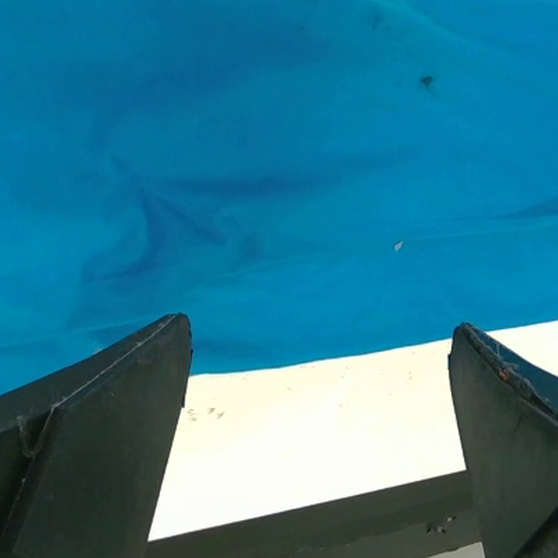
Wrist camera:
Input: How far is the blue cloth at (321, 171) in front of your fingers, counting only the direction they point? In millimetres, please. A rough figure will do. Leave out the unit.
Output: 118
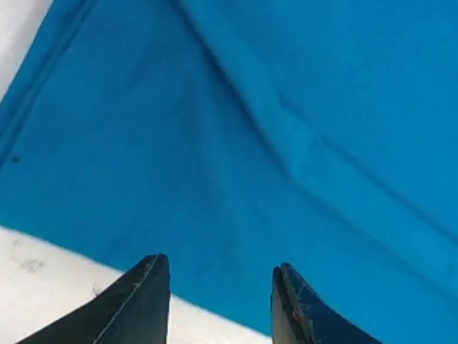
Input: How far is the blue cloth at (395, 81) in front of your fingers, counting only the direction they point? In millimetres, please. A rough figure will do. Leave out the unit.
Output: 99
